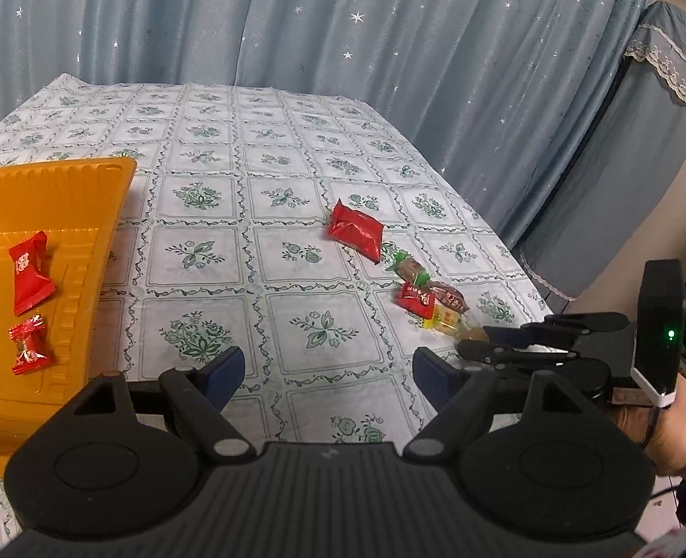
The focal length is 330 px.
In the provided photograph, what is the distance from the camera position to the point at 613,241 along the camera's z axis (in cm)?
97.5

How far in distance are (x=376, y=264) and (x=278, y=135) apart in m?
0.29

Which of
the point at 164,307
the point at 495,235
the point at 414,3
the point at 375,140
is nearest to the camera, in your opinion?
the point at 164,307

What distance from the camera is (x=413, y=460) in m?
0.06

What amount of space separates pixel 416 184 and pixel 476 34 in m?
0.65

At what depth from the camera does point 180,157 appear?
0.37 metres

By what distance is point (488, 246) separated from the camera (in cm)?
43.9

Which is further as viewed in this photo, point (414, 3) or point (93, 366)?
point (414, 3)

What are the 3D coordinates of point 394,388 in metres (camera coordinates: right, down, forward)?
(0.040, 0.085, 0.248)

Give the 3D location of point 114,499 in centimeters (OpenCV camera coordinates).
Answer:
(-3.9, 3.9, 3.8)

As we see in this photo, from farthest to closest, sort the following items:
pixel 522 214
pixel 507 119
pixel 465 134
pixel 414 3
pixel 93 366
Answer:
pixel 522 214 > pixel 507 119 > pixel 465 134 > pixel 414 3 > pixel 93 366

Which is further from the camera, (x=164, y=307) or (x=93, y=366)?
(x=164, y=307)

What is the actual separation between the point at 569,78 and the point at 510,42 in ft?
1.10

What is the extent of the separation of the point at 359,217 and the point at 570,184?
45.52 inches

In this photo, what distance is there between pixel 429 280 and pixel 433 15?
2.656 feet

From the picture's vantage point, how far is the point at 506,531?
1.46 inches

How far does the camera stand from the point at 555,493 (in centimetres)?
4.1

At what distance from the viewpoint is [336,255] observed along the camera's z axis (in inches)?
13.15

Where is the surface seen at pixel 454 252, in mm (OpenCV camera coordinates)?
(140, -33, 402)

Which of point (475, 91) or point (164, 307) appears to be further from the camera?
point (475, 91)

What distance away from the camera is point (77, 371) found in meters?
0.12

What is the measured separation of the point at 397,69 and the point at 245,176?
67.5 centimetres

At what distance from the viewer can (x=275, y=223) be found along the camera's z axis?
34.1cm
